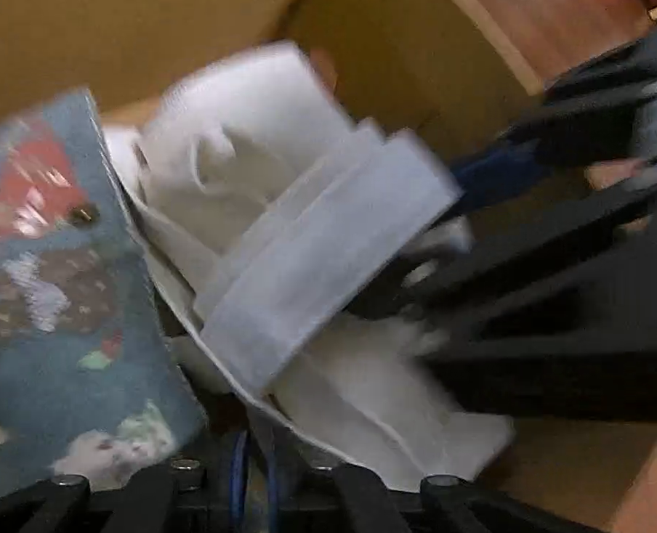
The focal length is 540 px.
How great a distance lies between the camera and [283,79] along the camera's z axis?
162mm

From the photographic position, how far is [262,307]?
140mm

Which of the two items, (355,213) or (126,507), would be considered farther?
(355,213)

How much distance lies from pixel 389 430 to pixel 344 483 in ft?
0.173

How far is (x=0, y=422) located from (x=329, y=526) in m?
0.075

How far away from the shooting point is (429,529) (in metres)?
0.084

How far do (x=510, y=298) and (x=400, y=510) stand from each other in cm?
4.1

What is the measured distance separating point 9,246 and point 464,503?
116 mm

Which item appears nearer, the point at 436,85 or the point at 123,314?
the point at 123,314

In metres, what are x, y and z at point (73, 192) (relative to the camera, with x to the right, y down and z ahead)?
(-0.066, -0.020, 0.131)

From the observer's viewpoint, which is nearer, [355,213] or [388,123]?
[355,213]

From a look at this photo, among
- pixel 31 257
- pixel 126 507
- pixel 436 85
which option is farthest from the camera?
pixel 436 85

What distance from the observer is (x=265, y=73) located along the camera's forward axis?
16.1cm

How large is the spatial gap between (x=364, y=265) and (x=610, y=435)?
3.59 inches

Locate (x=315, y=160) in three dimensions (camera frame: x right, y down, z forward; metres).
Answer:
(-0.004, -0.030, 0.154)

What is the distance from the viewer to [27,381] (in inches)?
4.30

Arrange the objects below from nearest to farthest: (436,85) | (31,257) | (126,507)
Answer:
(126,507)
(31,257)
(436,85)

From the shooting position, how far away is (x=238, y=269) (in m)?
0.145

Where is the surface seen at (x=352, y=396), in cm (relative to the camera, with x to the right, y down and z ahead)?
(0.7, 3.5, 14.5)

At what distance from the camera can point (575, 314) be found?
68 millimetres

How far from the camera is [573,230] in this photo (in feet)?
0.260

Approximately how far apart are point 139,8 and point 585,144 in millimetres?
157

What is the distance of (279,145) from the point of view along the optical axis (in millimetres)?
153
